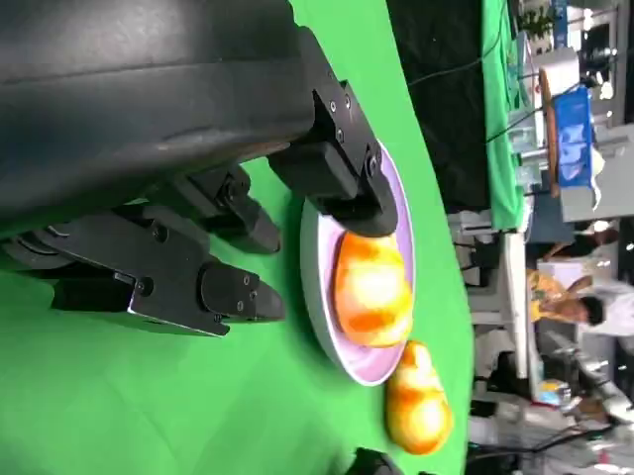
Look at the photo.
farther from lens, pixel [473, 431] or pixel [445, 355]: pixel [473, 431]
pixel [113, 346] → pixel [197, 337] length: 4.1 cm
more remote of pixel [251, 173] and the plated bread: the plated bread
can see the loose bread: yes
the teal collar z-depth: teal collar not visible
